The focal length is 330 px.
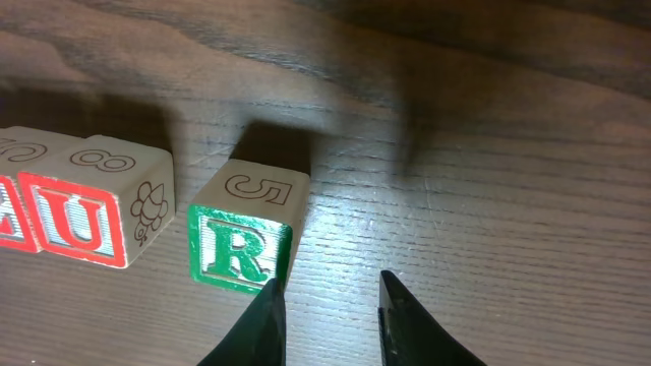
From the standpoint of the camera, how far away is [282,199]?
98 millimetres

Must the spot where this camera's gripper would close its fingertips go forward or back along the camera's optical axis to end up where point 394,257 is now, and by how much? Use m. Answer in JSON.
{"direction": "forward", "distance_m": 0.031}

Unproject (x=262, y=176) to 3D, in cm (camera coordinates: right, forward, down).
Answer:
(-1.9, 10.7, -0.2)

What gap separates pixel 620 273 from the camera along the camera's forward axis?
4.57 inches

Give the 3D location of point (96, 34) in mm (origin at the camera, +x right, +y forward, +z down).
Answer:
(-70, 101, -46)

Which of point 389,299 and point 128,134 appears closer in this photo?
point 389,299

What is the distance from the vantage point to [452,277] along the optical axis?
12.7cm

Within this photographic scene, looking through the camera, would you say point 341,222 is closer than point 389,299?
No

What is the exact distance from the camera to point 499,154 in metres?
0.102

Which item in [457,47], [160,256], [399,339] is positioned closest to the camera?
[399,339]

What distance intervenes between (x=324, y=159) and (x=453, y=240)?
55 millimetres

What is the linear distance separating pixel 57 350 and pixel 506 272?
24.1 centimetres

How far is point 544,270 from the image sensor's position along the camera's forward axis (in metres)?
0.120

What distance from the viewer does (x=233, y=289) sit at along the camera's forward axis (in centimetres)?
10.1

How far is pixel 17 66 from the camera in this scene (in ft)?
0.359

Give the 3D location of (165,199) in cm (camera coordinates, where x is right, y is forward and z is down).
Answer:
(-5.6, 11.8, 0.7)

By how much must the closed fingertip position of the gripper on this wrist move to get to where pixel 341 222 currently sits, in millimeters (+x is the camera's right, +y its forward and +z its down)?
(7, 27, -20)

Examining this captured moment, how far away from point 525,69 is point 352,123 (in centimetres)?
5.0

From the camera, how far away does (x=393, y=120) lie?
0.102m

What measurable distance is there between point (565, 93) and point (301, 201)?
0.081m

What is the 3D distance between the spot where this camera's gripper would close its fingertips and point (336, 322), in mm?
60

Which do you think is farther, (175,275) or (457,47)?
(175,275)

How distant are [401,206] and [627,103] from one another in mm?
69

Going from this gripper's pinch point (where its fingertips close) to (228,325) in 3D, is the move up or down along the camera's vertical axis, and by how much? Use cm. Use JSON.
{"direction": "down", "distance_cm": 3.5}

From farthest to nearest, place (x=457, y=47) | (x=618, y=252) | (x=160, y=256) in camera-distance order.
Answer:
1. (x=160, y=256)
2. (x=618, y=252)
3. (x=457, y=47)

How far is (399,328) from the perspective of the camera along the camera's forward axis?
2.69 inches

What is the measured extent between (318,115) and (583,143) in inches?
3.13
